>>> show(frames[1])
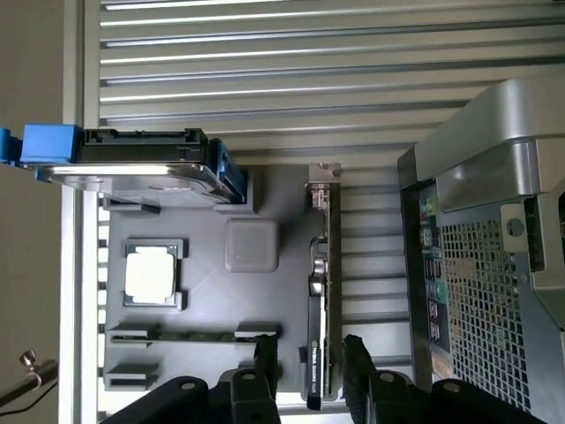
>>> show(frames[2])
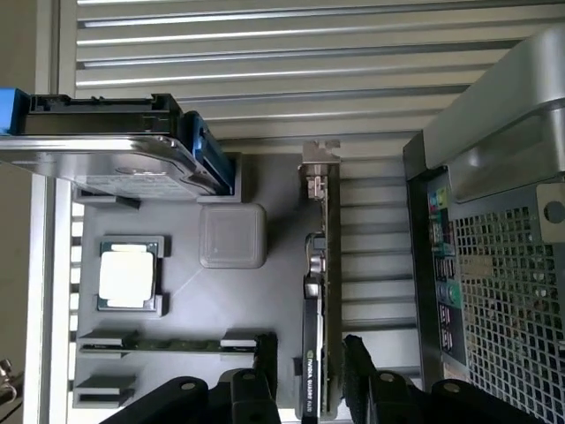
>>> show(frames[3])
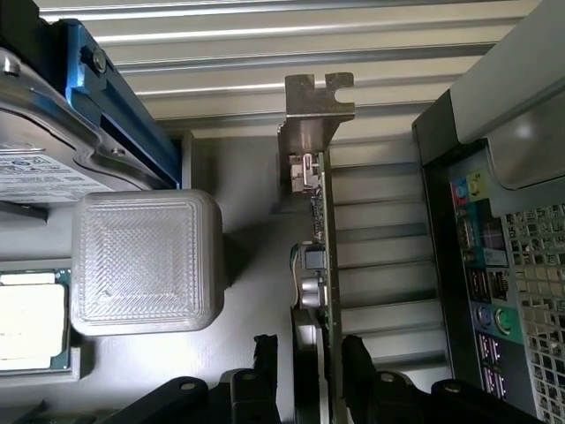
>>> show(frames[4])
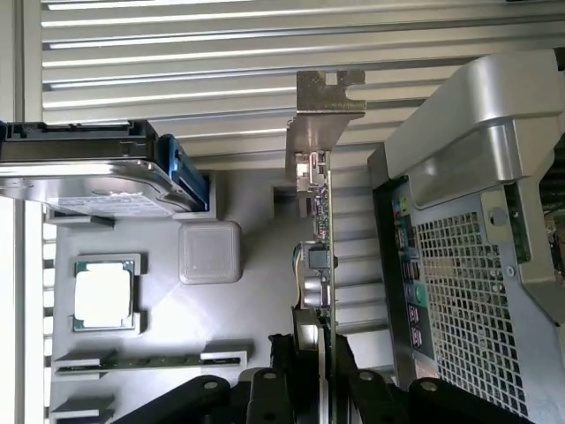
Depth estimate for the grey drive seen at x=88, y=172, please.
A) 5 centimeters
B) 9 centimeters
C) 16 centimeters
C) 16 centimeters
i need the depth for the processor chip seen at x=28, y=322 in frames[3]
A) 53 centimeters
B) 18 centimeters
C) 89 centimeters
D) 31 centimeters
B) 18 centimeters
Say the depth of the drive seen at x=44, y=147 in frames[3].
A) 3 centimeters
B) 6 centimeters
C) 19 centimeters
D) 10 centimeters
D) 10 centimeters
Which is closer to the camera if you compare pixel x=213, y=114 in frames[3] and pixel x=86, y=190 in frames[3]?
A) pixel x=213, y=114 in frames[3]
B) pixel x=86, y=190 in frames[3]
B) pixel x=86, y=190 in frames[3]
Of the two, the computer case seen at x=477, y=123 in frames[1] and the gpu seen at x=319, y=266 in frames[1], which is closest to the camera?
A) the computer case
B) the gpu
A) the computer case
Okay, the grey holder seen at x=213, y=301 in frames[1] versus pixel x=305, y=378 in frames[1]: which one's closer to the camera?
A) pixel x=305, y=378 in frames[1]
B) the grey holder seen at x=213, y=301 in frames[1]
A) pixel x=305, y=378 in frames[1]
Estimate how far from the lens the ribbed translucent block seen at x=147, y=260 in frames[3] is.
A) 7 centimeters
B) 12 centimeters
A) 7 centimeters
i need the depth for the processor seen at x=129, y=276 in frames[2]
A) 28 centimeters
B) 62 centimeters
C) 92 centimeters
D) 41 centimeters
A) 28 centimeters
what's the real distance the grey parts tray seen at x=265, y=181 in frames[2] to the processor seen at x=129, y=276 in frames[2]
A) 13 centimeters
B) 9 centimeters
A) 13 centimeters
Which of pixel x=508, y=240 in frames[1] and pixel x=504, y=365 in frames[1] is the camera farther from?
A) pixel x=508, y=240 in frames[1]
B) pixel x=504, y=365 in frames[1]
B) pixel x=504, y=365 in frames[1]
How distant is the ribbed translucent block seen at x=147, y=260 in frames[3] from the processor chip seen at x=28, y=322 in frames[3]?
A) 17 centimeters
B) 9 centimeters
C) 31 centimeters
A) 17 centimeters
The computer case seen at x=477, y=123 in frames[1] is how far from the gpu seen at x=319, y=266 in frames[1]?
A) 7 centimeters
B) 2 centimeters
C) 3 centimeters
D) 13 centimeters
D) 13 centimeters
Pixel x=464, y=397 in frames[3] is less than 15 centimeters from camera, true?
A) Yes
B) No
A) Yes
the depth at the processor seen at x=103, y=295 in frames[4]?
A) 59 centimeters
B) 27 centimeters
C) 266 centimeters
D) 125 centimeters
B) 27 centimeters
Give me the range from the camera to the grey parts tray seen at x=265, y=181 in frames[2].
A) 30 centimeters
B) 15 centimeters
A) 30 centimeters
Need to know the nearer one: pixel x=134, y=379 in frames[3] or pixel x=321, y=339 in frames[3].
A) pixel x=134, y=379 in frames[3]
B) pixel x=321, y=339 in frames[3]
B) pixel x=321, y=339 in frames[3]
